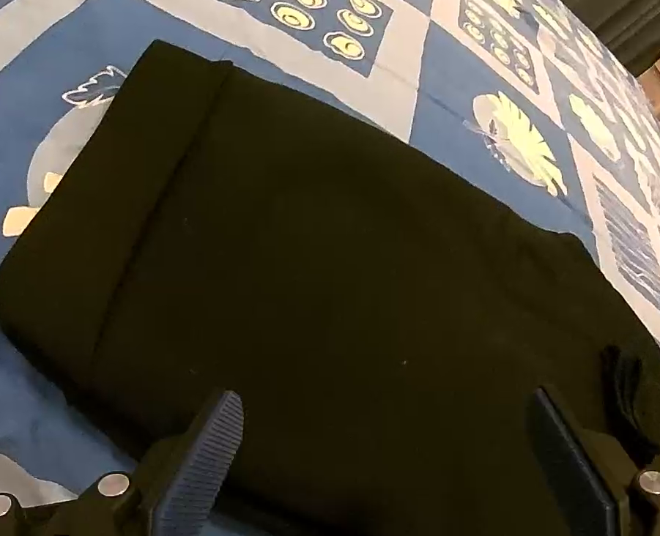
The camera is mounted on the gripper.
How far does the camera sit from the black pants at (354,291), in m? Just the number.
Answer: 0.183
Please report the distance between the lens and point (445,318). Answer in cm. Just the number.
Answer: 20.2
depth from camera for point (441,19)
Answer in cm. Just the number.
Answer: 44.6
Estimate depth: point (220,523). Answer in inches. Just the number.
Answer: 5.2
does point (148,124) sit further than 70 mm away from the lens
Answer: Yes
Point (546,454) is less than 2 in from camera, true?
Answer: No
